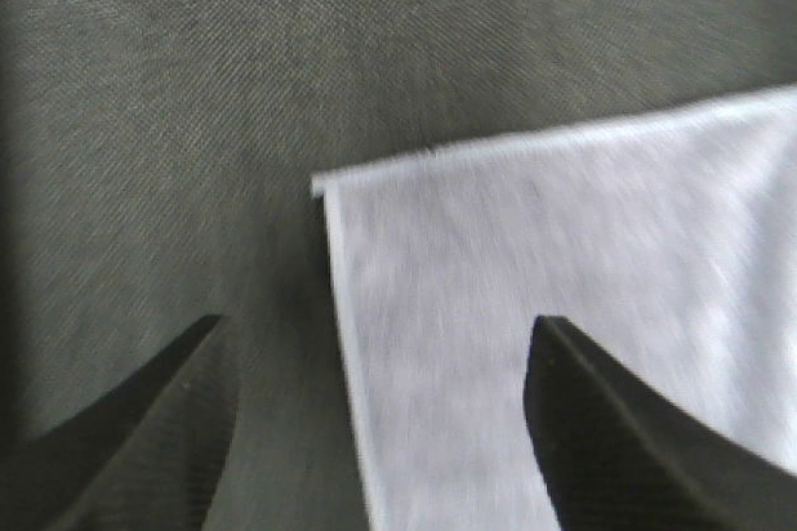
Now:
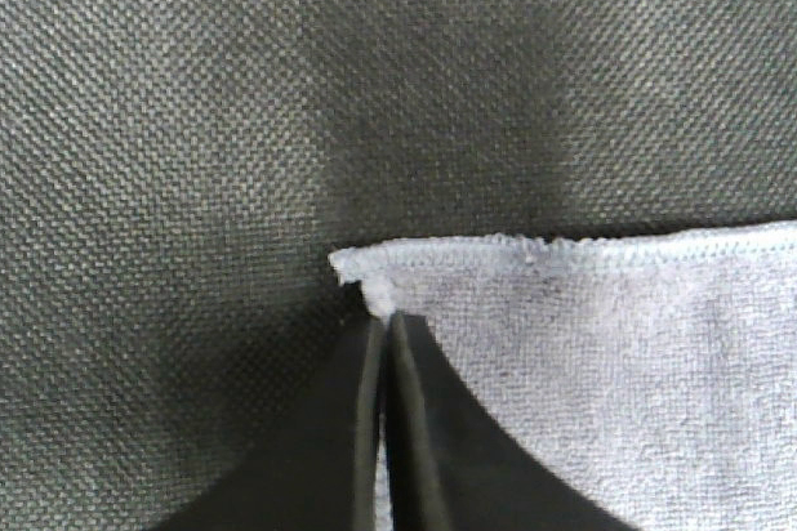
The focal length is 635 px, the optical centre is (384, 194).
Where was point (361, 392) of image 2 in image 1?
on the gripper
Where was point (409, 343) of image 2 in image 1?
on the gripper
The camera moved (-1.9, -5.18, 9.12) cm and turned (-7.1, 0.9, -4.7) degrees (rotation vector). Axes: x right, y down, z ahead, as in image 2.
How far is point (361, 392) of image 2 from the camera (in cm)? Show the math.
Match in image 1: it moves with the camera, so can't triangulate
Depth ≈ 8.8 cm
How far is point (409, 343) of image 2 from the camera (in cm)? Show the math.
Match in image 1: it moves with the camera, so can't triangulate
Depth ≈ 10.2 cm
